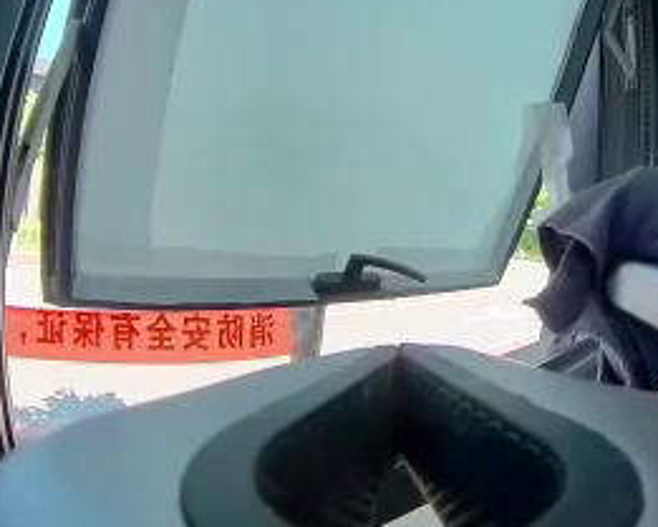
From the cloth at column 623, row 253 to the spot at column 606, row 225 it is 1.7 centimeters.
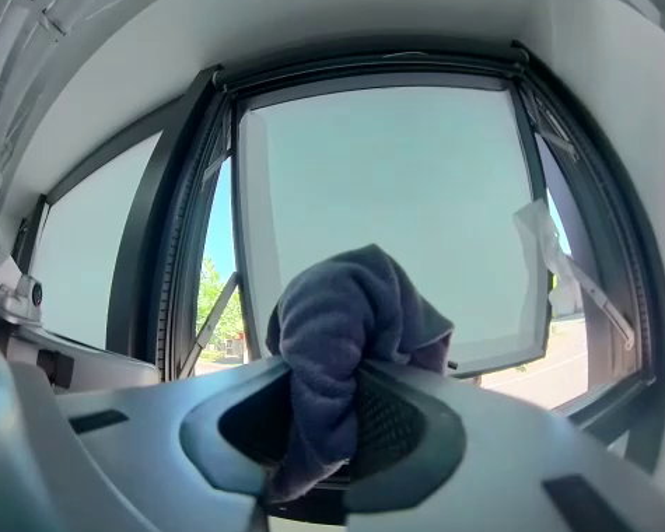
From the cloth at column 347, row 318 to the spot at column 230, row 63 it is 72.9 centimeters.
